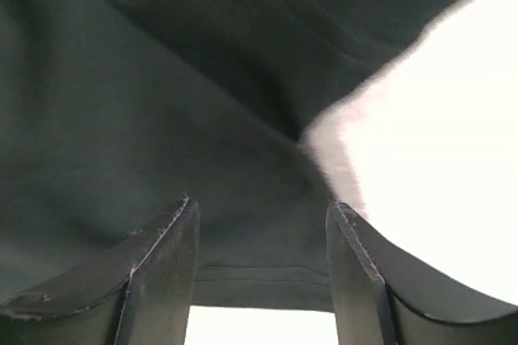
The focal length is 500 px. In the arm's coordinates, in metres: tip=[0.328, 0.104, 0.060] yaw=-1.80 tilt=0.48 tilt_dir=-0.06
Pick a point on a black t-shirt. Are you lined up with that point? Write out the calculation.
Black t-shirt: pixel (110, 31)
Where the gripper would land: (270, 159)
Gap right in the image: about -0.052 m
Gap up in the image: about 0.047 m
Image right, in the arm's axes = (cos(yaw), sin(yaw)) = (cos(-1.80), sin(-1.80)) = (-0.227, -0.974)
Image up, in the arm's axes = (-sin(yaw), cos(yaw)) = (0.974, -0.227)
Move = gap right * image right + gap up * image up = -0.052 * (-0.227, -0.974) + 0.047 * (0.974, -0.227) = (0.058, 0.040) m
Goal = tip + move = (0.328, 0.104) + (0.058, 0.040) = (0.386, 0.144) m
Length of the move = sqrt(0.058^2 + 0.040^2) = 0.070 m
Lined up (within 0.02 m)? 0.070 >= 0.02, so no
